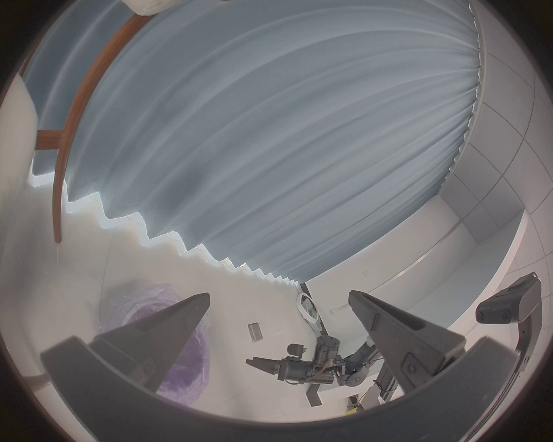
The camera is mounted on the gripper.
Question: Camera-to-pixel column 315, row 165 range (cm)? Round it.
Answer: 57 cm

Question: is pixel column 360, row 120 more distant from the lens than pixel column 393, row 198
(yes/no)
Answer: no

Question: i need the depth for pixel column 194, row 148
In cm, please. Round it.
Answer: 40 cm

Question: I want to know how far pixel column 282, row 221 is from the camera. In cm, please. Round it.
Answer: 77 cm

